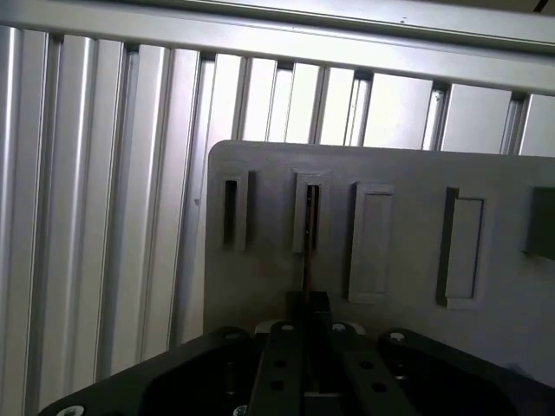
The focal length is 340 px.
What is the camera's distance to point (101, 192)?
0.18 meters

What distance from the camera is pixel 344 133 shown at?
17.3cm

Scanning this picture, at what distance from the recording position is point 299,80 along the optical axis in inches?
6.77

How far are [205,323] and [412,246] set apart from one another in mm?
112

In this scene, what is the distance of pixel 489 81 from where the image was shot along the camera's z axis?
0.551 feet

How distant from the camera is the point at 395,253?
0.17 m

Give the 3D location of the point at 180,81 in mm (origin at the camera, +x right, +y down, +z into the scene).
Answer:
(-50, -66, 174)

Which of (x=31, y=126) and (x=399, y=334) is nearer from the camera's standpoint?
(x=399, y=334)

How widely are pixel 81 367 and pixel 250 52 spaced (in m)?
0.19

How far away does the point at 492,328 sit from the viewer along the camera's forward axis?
173mm

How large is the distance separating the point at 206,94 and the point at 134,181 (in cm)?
5.9

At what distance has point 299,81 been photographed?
0.564 feet

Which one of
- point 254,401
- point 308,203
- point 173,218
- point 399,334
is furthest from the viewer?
point 173,218

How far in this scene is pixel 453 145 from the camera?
6.74 inches

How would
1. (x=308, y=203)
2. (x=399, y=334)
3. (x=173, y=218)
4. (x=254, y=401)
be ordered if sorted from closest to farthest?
(x=254, y=401)
(x=399, y=334)
(x=308, y=203)
(x=173, y=218)

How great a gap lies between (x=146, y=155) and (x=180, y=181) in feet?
0.07

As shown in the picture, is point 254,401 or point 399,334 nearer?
point 254,401

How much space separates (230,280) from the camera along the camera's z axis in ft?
0.57

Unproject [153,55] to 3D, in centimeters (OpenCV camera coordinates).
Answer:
(-6.3, -7.9, 17.3)

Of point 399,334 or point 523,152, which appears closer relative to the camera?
point 399,334

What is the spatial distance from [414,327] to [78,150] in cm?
19.7

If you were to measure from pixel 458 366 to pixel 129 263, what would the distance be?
15.9 cm

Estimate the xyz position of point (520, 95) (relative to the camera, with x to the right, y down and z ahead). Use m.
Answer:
(0.122, -0.058, 0.170)
